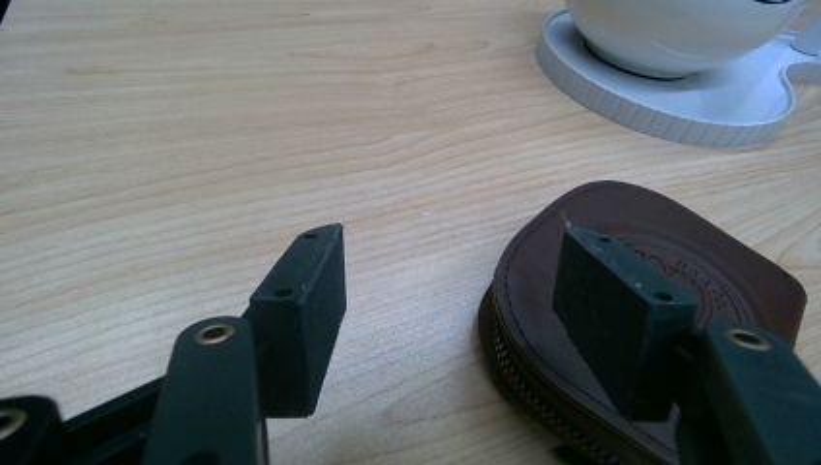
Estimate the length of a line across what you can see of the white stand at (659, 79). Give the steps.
Real span ≈ 16.7 cm
Endpoints: (549, 75), (791, 85)
Apparent span = √((791 - 549)² + (85 - 75)²) = 242 px
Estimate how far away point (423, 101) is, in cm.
24.3
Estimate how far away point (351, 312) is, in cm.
14.8
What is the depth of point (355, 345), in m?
0.140
